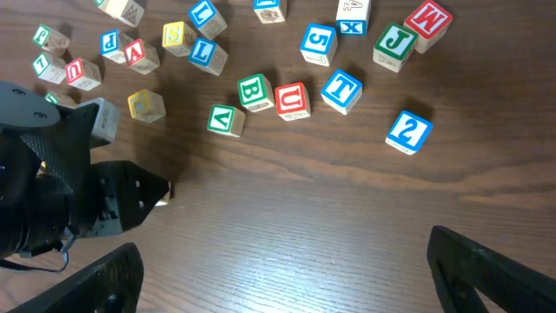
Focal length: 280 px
the depth at the surface at (530,229), in centimeters? Format: JSON
Answer: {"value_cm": 24.3}
In terms of distance to the camera, which is greater: the surface at (481,140) or the surface at (168,239)? Format: JSON
Answer: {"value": "surface at (168,239)"}
The surface at (292,239) further away than the surface at (47,129)? Format: JSON
Answer: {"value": true}
